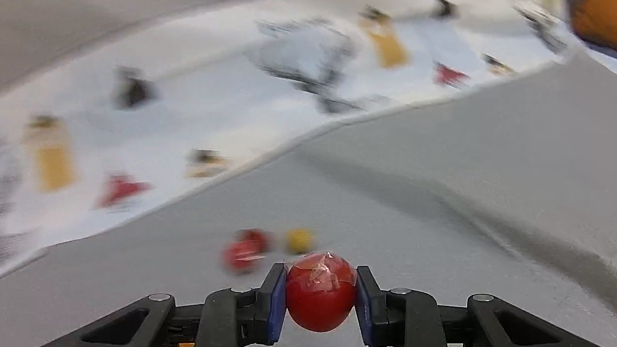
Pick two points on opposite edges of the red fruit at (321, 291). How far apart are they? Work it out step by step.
Real size ≈ 2.8 cm
Edge pixels: (321, 252), (321, 331)
Size in pixels = 331 - 252 = 79 px
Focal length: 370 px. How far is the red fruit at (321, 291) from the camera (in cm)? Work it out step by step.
Depth = focal length × real size / size in pixels = 370 × 2.8 / 79 = 13.1 cm
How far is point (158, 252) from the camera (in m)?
0.389
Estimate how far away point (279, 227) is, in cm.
39.6
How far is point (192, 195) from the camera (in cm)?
47.6
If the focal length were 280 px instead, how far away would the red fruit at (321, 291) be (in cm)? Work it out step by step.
Depth = focal length × real size / size in pixels = 280 × 2.8 / 79 = 9.9 cm
